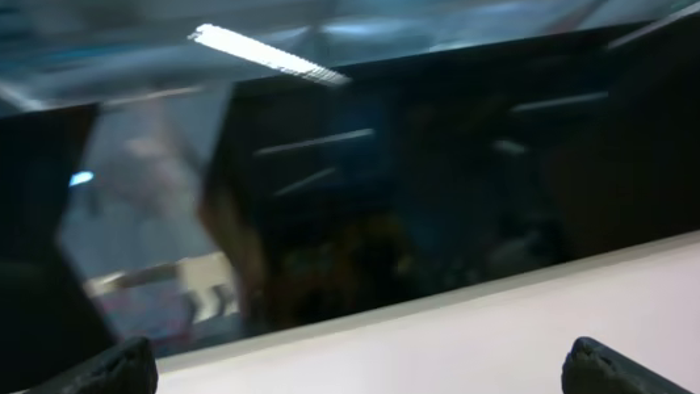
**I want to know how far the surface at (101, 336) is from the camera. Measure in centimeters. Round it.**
roughly 60 centimetres

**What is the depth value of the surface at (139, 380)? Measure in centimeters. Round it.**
roughly 9 centimetres

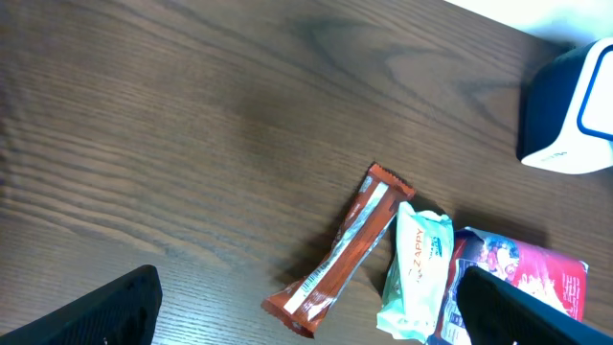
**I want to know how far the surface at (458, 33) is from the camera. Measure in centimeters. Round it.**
roughly 36 centimetres

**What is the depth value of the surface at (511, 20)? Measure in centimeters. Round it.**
roughly 37 centimetres

